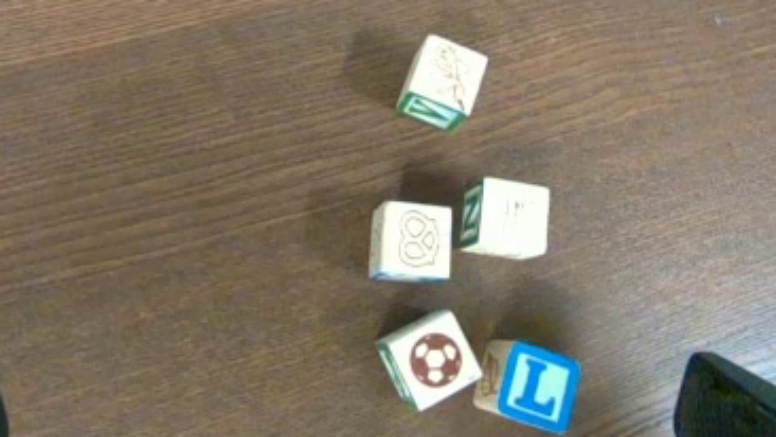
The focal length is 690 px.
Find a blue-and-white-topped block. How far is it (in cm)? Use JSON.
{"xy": [528, 374], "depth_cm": 28.3}
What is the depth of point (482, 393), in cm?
29.8
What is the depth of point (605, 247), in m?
0.335
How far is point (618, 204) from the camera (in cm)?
34.2
